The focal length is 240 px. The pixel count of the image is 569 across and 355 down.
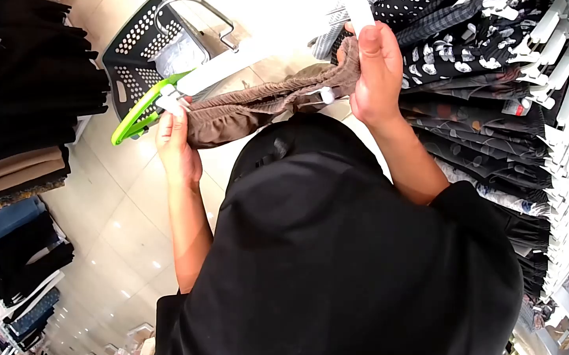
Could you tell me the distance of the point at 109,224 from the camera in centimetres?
153.0

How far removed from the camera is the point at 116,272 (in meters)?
1.70

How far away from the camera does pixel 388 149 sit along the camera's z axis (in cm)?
30.7

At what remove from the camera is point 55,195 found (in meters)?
1.47

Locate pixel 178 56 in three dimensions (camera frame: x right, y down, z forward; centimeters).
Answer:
(-55.5, -63.8, 107.5)

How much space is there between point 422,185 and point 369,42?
20.9 cm

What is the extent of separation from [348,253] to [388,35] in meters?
0.23

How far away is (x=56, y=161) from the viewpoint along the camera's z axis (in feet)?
3.02

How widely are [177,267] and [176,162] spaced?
193mm

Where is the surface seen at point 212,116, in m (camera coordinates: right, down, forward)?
(-0.105, -0.088, 0.336)

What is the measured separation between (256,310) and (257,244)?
0.258 feet

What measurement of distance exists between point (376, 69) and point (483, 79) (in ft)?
0.75

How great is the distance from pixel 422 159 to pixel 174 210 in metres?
0.38

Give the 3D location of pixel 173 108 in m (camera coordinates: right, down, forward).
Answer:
(-0.158, -0.097, 0.311)

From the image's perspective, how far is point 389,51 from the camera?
0.728 ft

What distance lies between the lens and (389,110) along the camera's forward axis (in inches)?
9.83

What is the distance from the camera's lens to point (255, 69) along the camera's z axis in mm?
1216

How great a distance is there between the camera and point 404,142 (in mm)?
279
